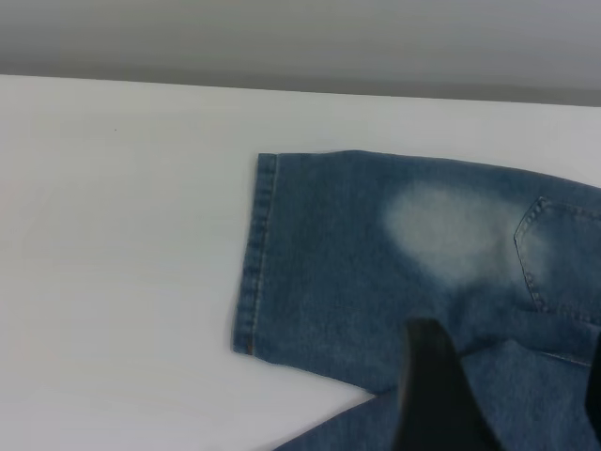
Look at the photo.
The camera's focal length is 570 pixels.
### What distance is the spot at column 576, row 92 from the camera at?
27.4 in.

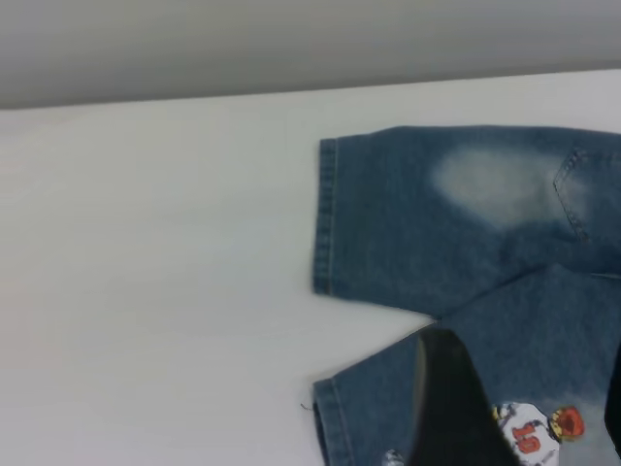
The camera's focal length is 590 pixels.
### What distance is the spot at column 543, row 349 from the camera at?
20.0 in.

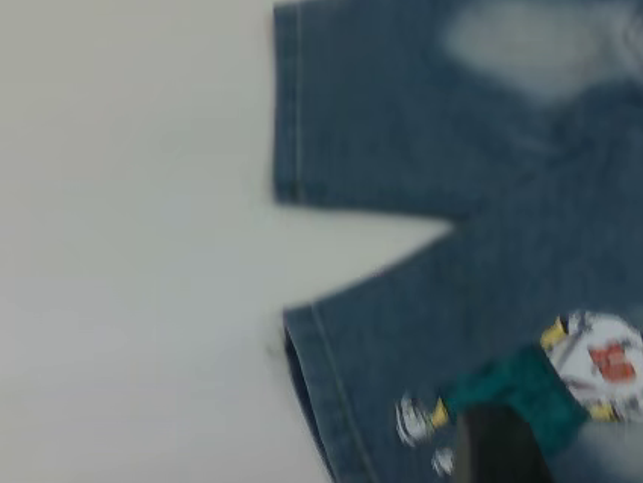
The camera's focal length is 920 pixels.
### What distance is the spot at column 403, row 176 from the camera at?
22.4 in.

